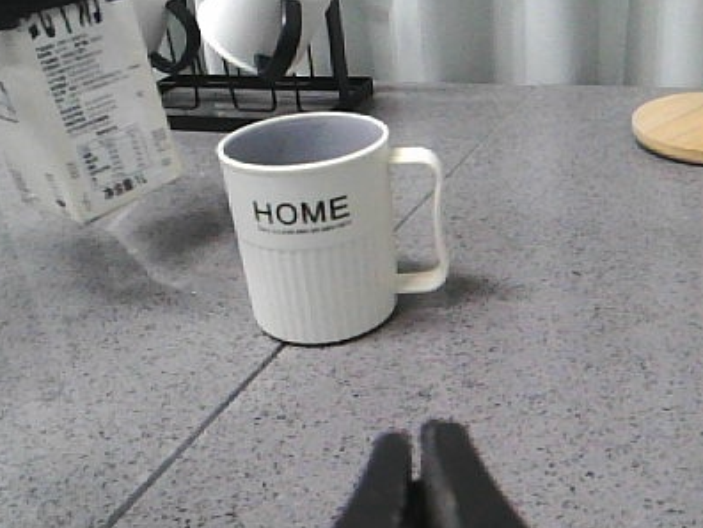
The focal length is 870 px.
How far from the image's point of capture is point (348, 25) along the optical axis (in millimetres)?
859

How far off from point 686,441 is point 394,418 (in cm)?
12.0

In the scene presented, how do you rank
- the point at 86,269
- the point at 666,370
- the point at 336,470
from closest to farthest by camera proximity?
the point at 336,470 → the point at 666,370 → the point at 86,269

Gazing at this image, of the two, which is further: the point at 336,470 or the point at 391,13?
the point at 391,13

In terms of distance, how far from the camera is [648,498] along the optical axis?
31.6cm

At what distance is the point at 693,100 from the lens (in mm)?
663

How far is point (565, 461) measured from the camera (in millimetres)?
339

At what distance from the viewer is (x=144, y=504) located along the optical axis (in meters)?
0.35

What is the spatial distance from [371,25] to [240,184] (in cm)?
50.1

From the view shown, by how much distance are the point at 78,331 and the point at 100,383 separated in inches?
2.25

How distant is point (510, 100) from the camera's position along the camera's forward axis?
0.77 meters

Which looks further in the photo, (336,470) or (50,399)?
(50,399)

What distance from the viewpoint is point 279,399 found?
39.9 cm

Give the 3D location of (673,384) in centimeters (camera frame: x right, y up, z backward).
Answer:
(14.1, -5.3, -37.4)

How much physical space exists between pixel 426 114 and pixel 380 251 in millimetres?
353

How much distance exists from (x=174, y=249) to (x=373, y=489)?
47.6 cm

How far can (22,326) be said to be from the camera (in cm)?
49.1

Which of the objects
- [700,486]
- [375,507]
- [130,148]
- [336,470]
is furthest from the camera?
[130,148]

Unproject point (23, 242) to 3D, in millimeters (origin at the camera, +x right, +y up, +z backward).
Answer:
(-213, 14, -591)

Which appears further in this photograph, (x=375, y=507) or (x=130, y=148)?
(x=130, y=148)

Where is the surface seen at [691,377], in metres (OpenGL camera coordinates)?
(0.149, -0.050, -0.377)

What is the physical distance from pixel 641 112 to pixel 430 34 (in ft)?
0.79

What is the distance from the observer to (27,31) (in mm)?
437
